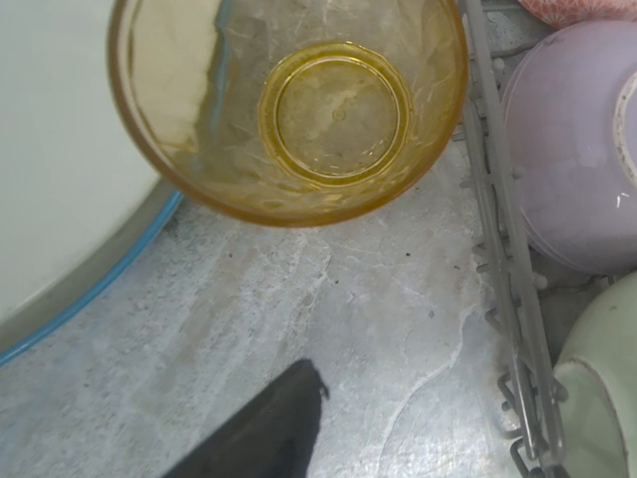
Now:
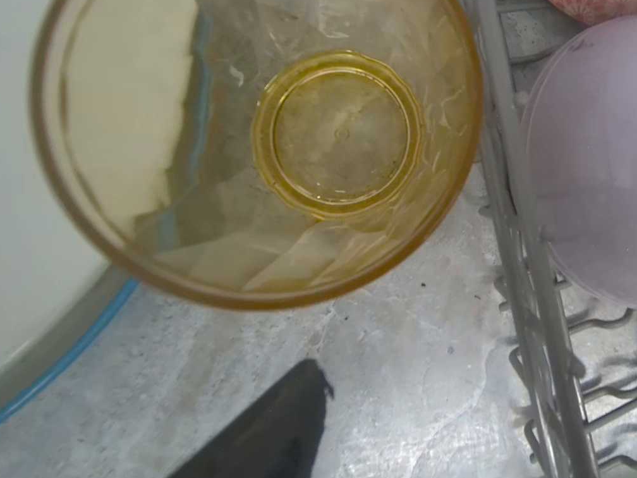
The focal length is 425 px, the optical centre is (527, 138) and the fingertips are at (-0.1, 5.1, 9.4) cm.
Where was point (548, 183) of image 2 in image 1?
[523, 159]
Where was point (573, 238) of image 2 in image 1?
[544, 208]
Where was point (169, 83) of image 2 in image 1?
[198, 54]
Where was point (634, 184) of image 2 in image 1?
[594, 154]
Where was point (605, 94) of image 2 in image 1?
[572, 83]
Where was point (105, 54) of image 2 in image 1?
[157, 21]
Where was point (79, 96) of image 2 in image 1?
[140, 51]
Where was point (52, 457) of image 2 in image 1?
[59, 400]
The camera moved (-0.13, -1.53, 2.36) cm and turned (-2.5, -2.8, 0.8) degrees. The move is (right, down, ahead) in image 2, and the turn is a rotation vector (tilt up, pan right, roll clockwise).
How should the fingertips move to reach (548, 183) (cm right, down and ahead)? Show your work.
In image 1: (523, 159)
Lens distortion: small
With the camera's turn undone = (523, 159) rotated by (2.5, 2.8, -0.8) degrees = (544, 140)
Parallax in y = 140 - 183 = -43 px
Pixels from centre = 140 - 138 = 2 px
Depth = (focal length * move down - pixels from centre * move ahead) / parallax = (425 * (-1.53) - 2 * 2.36) / (-43) = (-650.25 - 4.72) / (-43) = -654.97 / (-43) = 15.2 cm
Right of the camera = (x - centre x) * depth / focal length = (548 - 527) * 15.2 / 425 = 0.8 cm
Down from the camera = (y - centre y) * depth / focal length = (183 - 138) * 15.2 / 425 = 1.6 cm
Offset = (right, down, depth) - fingertips = (0.8, 1.6, 15.2) - (-0.1, 5.1, 9.4) = (0.9, -3.5, 5.8) cm
Would the fingertips close on that exact spot? no
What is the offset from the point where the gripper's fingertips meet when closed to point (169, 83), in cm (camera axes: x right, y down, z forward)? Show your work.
In image 1: (198, 54)
Lens distortion: small
With the camera's turn undone = (198, 54) rotated by (2.5, 2.8, -0.8) degrees = (226, 42)
Parallax in x = 226 - 169 = 57 px
Pixels from centre = 226 - 527 = -301 px
Depth = (focal length * move right - pixels from centre * move ahead) / parallax = (425 * (-0.13) - (-301) * 2.36) / 57 = (-55.25 - (-710.36)) / 57 = 655.11 / 57 = 11.5 cm
Right of the camera = (x - centre x) * depth / focal length = (169 - 527) * 11.5 / 425 = -9.7 cm
Down from the camera = (y - centre y) * depth / focal length = (83 - 138) * 11.5 / 425 = -1.5 cm
Offset = (right, down, depth) - fingertips = (-9.7, -1.5, 11.5) - (-0.1, 5.1, 9.4) = (-9.6, -6.6, 2.1) cm
Would the fingertips close on that exact spot? no
